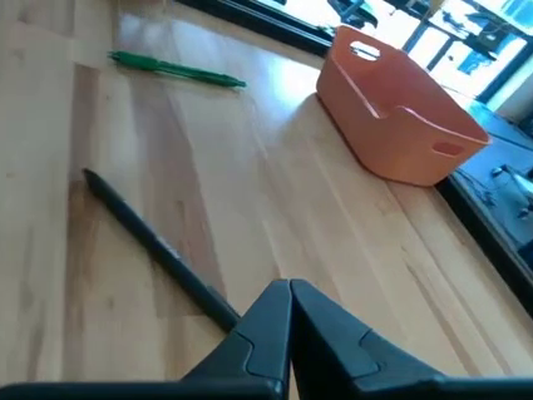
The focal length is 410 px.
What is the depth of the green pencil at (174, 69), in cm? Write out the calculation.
Actual span ~ 13.8 cm
Opposite edges: (109, 55), (245, 86)
Span in the image = sqrt((245 - 109)**2 + (86 - 55)**2) = 139 px
Depth = focal length * actual span / span in the image = 410 * 13.8 / 139 = 40.7 cm
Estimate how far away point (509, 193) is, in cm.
335.9
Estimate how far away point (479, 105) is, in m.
4.844
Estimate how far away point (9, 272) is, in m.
0.187
